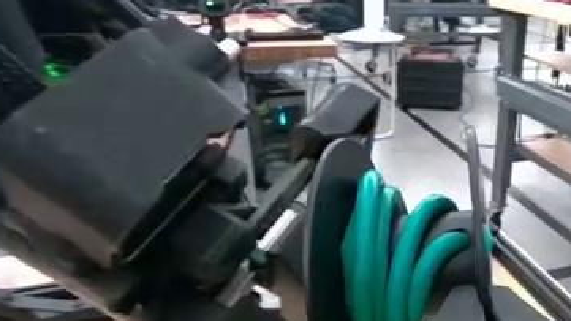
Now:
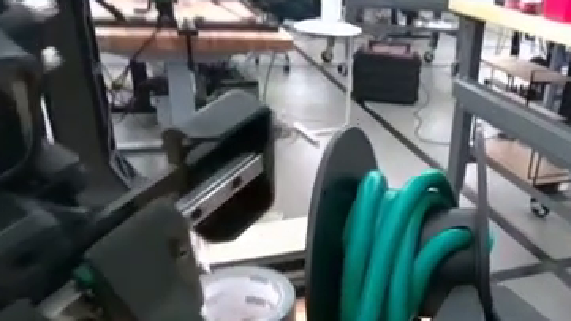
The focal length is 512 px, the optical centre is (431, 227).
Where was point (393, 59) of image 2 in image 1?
[435, 64]
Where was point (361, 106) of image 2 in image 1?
[406, 113]
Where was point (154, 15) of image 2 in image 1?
[207, 29]
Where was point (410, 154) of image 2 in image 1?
[456, 158]
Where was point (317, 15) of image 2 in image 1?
[360, 25]
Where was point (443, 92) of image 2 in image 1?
[488, 95]
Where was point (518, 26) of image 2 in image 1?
[561, 17]
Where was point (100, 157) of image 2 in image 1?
hidden
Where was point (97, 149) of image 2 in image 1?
hidden
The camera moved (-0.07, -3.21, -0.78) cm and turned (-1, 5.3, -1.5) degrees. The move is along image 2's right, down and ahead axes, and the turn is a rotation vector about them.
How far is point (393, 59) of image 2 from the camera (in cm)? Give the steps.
Same point in image 1: (435, 64)
Lens distortion: small
Corrected for the turn = (435, 64) rotated by (1, -5.3, 1.5) degrees = (392, 53)
Disparity in y = 53 - 59 = -6 px, too small to triangulate
Depth by eye ≈ 365.4 cm
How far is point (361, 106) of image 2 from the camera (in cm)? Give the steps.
Same point in image 1: (406, 113)
Lens distortion: small
Corrected for the turn = (406, 113) rotated by (1, -5.3, 1.5) degrees = (361, 101)
Disparity in y = 101 - 106 = -5 px, too small to triangulate
Depth by eye ≈ 370.6 cm
